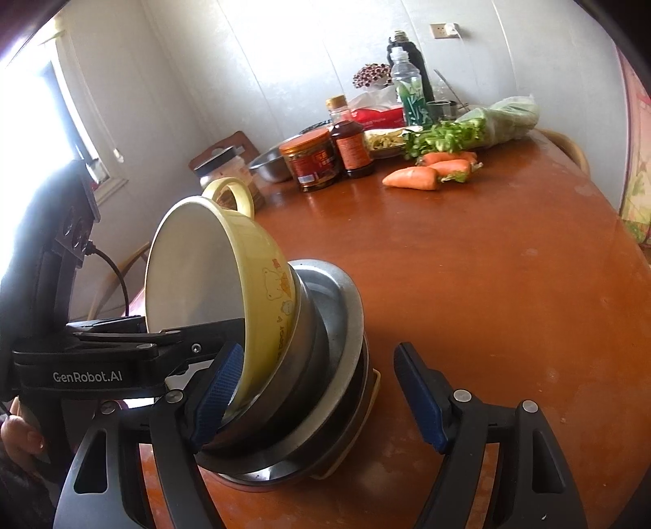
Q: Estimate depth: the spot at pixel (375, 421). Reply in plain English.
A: Its depth is about 5.6 inches.
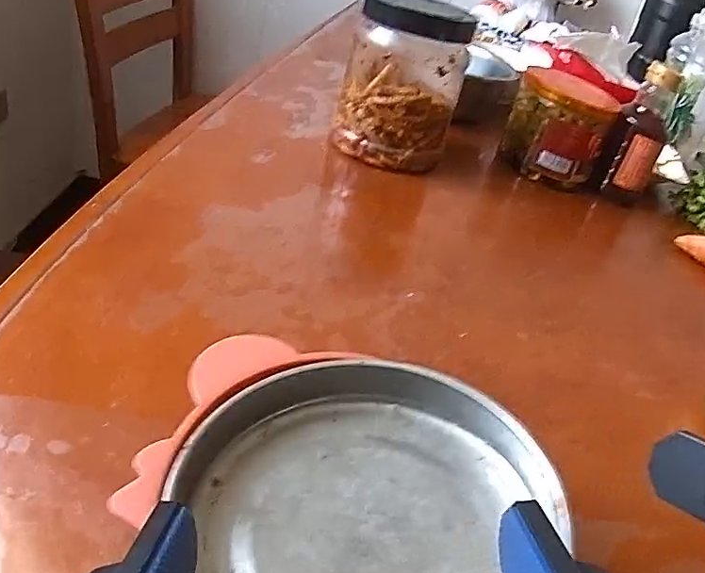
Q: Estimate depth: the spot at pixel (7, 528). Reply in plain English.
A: Its depth is about 7.1 inches.
